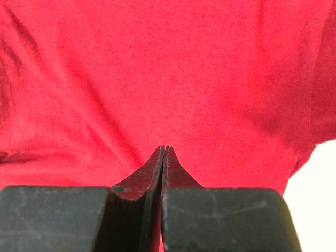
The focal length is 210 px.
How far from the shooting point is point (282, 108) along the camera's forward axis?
20.1 centimetres

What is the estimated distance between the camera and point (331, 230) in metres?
0.246

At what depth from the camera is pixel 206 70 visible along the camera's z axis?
204 millimetres

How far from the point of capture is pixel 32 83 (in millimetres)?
249

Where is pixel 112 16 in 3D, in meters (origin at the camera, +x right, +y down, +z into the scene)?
(-0.054, -0.107, 0.204)

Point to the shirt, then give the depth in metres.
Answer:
(185, 78), 0.211 metres

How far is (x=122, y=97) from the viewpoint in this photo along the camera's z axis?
0.233m

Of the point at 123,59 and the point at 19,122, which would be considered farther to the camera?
the point at 19,122

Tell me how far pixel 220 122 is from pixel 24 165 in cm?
26.4

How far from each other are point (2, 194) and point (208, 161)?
222mm

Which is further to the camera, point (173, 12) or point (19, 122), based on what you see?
point (19, 122)

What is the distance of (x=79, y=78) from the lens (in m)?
0.232

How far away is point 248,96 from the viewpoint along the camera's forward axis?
8.02 inches

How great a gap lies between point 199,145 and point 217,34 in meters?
0.117

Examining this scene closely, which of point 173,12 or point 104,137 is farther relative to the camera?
point 104,137

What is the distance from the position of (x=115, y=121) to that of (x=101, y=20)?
10.7cm

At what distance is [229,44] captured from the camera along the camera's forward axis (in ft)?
0.622

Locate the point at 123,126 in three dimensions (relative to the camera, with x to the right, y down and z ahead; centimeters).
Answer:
(-5.2, 0.0, 24.6)
